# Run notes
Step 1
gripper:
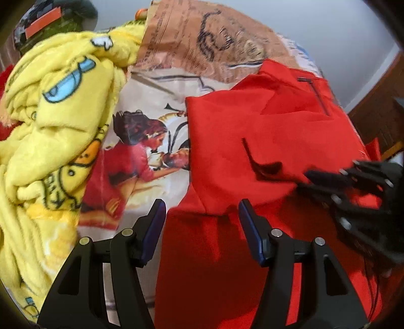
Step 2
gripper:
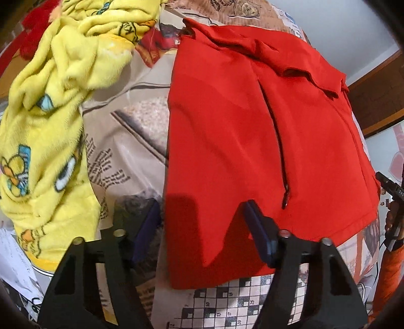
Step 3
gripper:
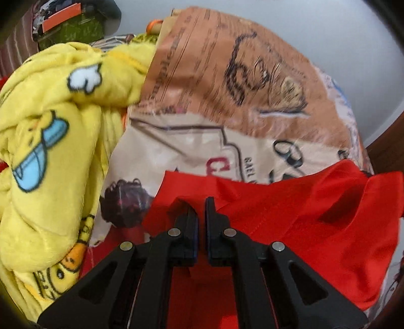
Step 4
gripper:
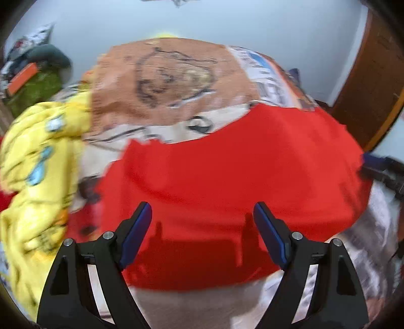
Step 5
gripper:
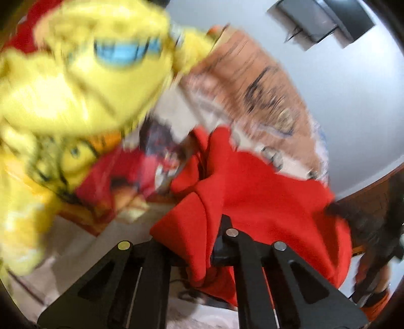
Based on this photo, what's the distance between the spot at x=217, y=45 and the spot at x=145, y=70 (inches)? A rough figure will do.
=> Straight line: 8 in.
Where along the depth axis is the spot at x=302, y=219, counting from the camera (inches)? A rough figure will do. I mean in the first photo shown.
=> The camera is 5 in from the spot at x=302, y=219.
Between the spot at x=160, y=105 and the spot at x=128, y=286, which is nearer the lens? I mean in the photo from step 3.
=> The spot at x=128, y=286 is closer to the camera.
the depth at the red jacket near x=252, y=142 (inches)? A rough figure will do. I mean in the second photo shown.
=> Depth: 6 in.
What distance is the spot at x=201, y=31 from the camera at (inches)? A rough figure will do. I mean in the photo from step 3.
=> I'd say 7 in.
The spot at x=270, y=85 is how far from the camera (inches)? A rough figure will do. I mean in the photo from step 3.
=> Close to 10 in.
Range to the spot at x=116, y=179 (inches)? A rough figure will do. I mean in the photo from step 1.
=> Depth: 6 in.
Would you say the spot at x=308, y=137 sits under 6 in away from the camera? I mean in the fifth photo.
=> No.
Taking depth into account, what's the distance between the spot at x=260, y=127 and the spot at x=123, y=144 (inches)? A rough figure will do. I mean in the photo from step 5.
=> roughly 12 in
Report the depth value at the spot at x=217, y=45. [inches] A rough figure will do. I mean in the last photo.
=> The spot at x=217, y=45 sits about 9 in away.
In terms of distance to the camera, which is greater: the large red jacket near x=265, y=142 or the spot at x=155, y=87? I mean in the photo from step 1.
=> The spot at x=155, y=87 is farther.
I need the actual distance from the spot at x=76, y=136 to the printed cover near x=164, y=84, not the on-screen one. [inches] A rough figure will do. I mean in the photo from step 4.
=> The distance is about 9 in.
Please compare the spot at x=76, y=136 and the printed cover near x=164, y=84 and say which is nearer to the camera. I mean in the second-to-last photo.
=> The spot at x=76, y=136 is the nearer one.
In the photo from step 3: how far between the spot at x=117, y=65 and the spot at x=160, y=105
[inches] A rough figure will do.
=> Somewhere around 3 in.
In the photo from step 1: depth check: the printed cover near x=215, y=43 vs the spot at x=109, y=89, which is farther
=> My answer is the printed cover near x=215, y=43.
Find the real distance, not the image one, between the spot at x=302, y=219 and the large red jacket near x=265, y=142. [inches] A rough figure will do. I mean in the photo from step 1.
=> Close to 4 in.
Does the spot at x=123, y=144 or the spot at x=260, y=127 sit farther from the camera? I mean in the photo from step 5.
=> Probably the spot at x=260, y=127.
